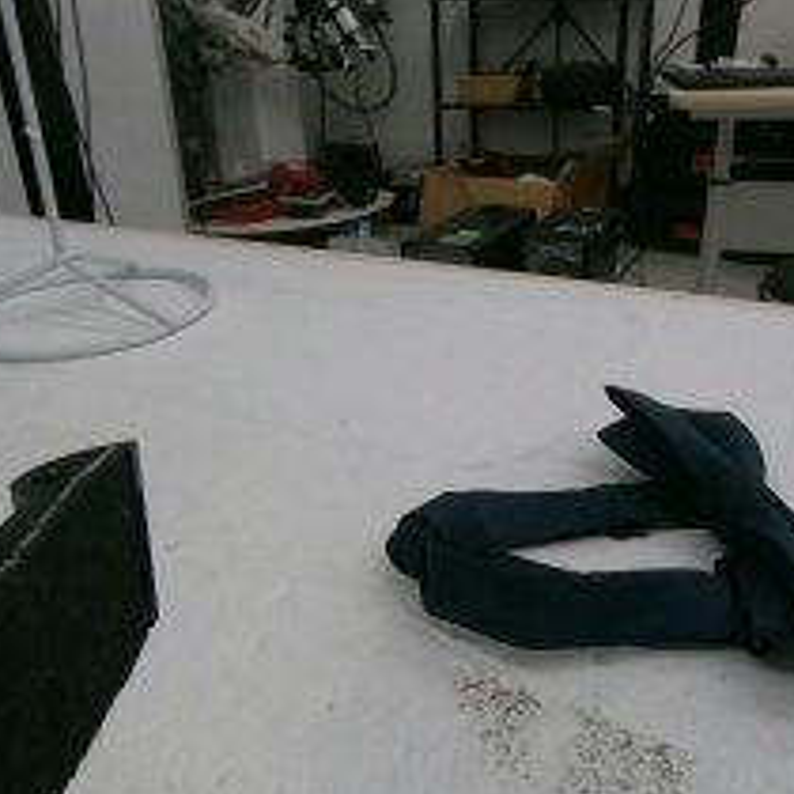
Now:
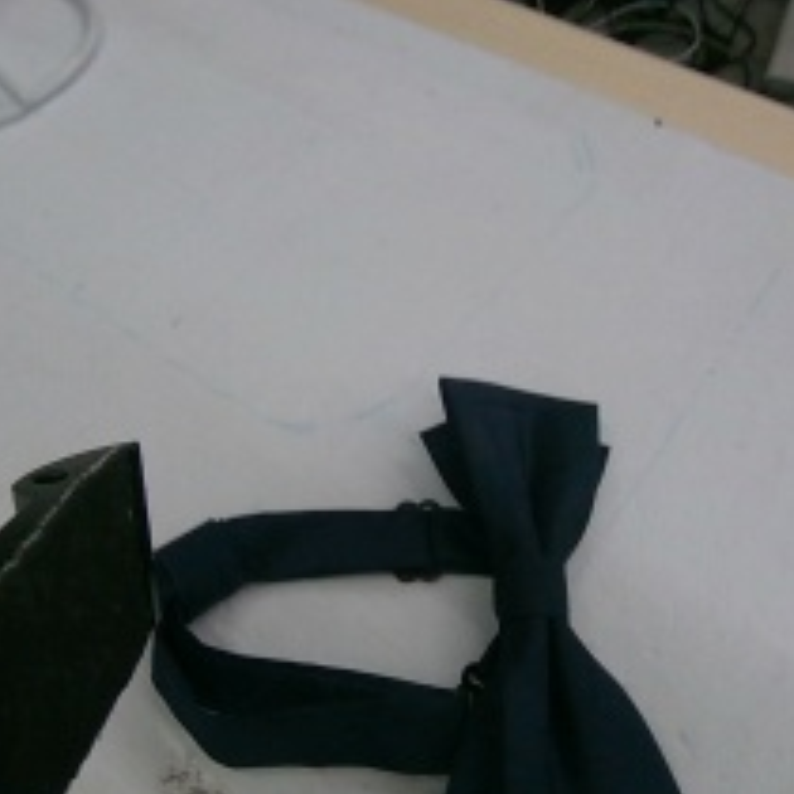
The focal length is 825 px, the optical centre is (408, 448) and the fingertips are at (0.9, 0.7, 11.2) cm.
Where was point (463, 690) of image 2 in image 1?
[720, 572]
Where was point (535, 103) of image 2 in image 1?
[576, 298]
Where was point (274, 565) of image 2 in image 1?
[504, 533]
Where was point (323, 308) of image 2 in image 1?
[465, 404]
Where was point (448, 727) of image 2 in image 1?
[723, 600]
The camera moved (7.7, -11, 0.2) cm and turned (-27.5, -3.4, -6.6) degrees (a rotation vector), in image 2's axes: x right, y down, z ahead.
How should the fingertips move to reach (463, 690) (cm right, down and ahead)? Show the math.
Same point in image 1: (720, 572)
Lens distortion: small
Without the rotation = (720, 572) rotated by (27.5, 3.4, 6.6) degrees = (797, 205)
Shift in y = 205 − 690 = -485 px
Pixels from centre = 205 − 448 = -243 px
Depth = (focal length × move down − pixels from centre × move ahead) / shift = (825 × (-11) − (-243) × 0.2) / (-485) = (-9075 − (-48.6)) / (-485) = -9026.4 / (-485) = 18.6 cm
Right of the camera = (x − centre x) × depth / focal length = (463 − 408) × 18.6 / 825 = 1.2 cm
Down from the camera = (y − centre y) × depth / focal length = (690 − 448) × 18.6 / 825 = 5.5 cm
From the fingertips = (right, down, depth) − fingertips = (1.2, 5.5, 18.6) − (0.9, 0.7, 11.2) = (0.3, 4.8, 7.4) cm
Between the fingers? no
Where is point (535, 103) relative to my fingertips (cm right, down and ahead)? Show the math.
Same point in image 1: (576, 298)
Lens distortion: small
Without the rotation = (576, 298) rotated by (27.5, 3.4, 6.6) degrees = (723, -166)
Shift in y = -166 − 103 = -269 px
Pixels from centre = -166 − 448 = -614 px
Depth = (focal length × move down − pixels from centre × move ahead) / shift = (825 × (-11) − (-614) × 0.2) / (-269) = (-9075 − (-122.8)) / (-269) = -8952.2 / (-269) = 33.3 cm
Right of the camera = (x − centre x) × depth / focal length = (535 − 408) × 33.3 / 825 = 5.1 cm
Down from the camera = (y − centre y) × depth / focal length = (103 − 448) × 33.3 / 825 = -13.9 cm
From the fingertips = (right, down, depth) − fingertips = (5.1, -13.9, 33.3) − (0.9, 0.7, 11.2) = (4.2, -14.6, 22.1) cm
Between the fingers? no
